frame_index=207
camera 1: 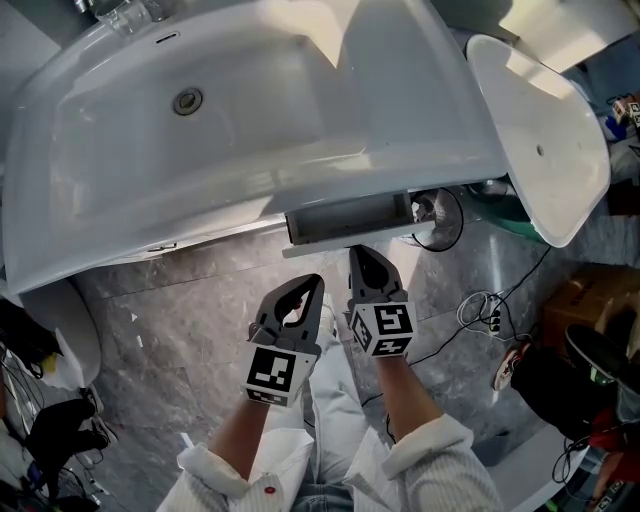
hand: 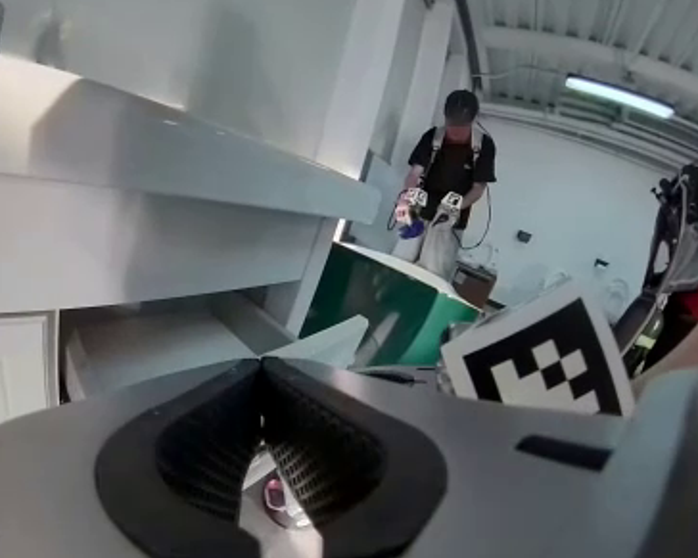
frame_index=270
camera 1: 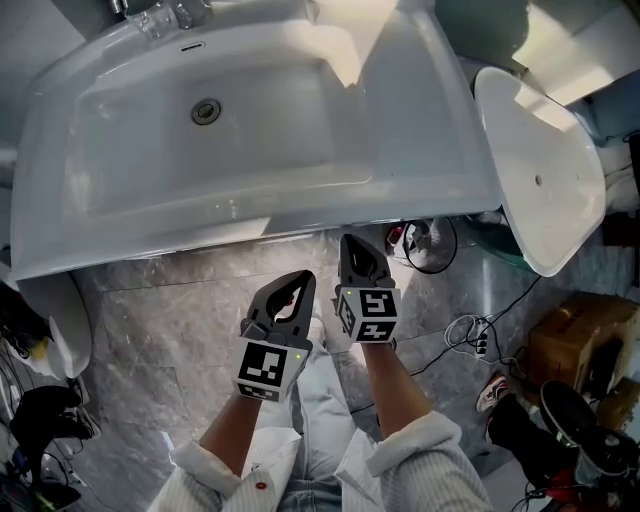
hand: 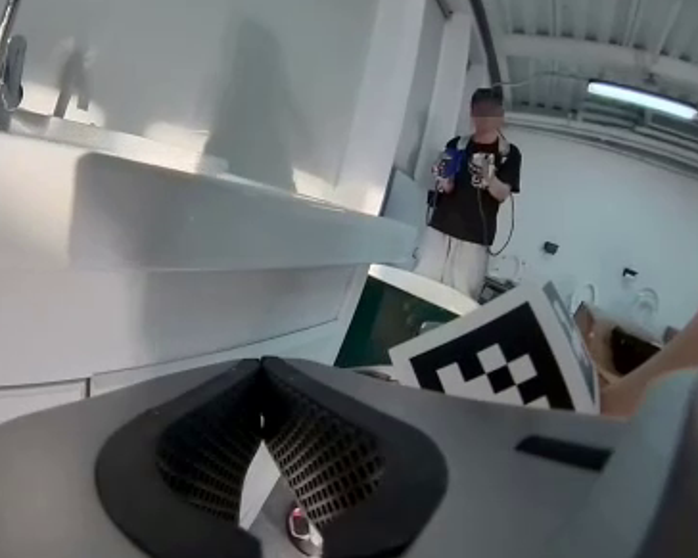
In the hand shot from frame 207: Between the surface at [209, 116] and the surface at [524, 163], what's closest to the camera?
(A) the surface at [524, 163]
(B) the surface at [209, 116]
(B) the surface at [209, 116]
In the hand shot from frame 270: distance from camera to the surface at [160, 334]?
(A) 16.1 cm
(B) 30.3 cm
(A) 16.1 cm
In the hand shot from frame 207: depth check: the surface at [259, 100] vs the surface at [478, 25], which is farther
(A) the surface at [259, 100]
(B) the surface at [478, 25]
(B) the surface at [478, 25]
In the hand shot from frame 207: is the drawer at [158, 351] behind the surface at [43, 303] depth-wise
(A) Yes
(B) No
(A) Yes
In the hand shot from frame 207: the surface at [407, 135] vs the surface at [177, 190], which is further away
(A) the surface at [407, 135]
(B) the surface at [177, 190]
(A) the surface at [407, 135]
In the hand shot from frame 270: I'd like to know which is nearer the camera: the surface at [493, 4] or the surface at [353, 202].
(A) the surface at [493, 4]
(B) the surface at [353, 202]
(B) the surface at [353, 202]
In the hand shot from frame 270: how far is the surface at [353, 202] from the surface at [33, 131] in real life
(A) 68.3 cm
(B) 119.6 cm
(B) 119.6 cm
